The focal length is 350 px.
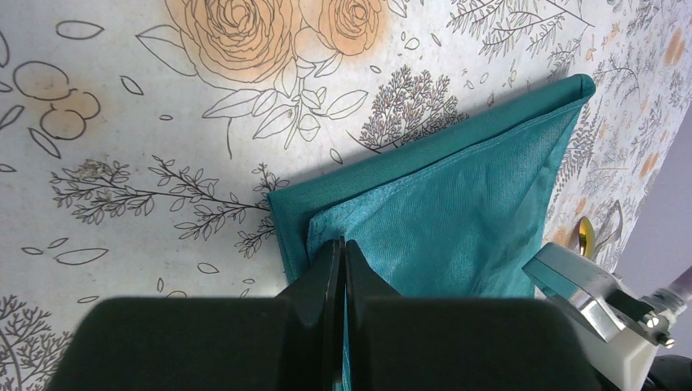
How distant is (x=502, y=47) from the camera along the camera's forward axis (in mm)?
185

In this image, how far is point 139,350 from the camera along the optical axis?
0.102ft

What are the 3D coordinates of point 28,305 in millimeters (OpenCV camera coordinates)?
(-84, 28, 91)

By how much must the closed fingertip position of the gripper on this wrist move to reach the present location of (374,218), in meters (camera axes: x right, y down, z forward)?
(0.015, -0.010, 0.011)

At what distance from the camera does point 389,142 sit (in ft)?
0.509

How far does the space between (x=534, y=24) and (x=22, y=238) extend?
243 mm

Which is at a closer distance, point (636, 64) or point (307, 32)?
point (307, 32)

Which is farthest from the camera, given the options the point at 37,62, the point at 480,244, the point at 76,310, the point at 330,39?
the point at 480,244

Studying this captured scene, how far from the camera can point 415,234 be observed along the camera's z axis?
0.188 metres

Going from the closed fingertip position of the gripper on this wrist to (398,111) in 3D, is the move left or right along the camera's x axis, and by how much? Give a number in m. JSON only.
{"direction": "right", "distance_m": 0.024}

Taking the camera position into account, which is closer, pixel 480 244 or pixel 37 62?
pixel 37 62

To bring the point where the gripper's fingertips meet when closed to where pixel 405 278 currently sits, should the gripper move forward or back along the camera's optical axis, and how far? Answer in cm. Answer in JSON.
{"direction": "forward", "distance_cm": 4.6}

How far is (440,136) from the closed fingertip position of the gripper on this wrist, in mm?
70

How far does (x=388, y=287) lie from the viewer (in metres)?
0.091

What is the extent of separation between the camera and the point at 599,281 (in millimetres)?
170

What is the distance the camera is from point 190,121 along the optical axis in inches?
3.98

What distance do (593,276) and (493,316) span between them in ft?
0.587

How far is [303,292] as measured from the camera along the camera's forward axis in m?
0.087

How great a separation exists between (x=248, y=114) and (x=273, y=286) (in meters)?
0.069

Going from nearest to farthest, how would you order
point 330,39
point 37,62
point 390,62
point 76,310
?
point 37,62 → point 76,310 → point 330,39 → point 390,62

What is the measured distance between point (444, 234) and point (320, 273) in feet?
0.400

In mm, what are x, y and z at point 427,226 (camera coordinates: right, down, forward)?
(43, 15, 192)

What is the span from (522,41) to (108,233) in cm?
21.6

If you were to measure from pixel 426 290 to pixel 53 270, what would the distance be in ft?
0.584

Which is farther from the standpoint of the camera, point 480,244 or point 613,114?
point 613,114

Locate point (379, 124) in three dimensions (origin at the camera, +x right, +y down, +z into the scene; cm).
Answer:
(1.3, -3.2, 14.7)

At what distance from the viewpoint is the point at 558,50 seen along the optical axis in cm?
22.5
